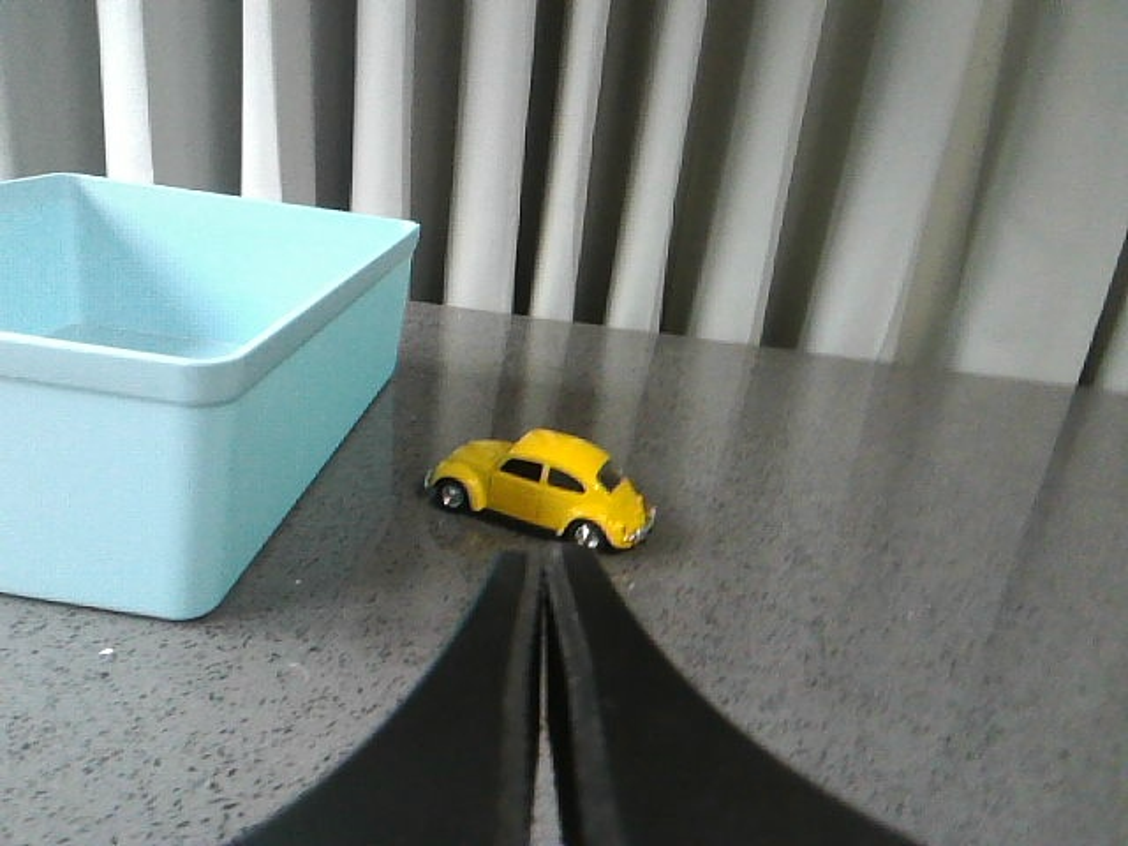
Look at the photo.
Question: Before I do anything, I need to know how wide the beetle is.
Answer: ~4.7 cm

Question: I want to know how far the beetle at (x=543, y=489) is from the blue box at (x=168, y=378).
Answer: ~18.2 cm

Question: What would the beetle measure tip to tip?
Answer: ~10.7 cm

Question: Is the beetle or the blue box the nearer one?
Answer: The blue box

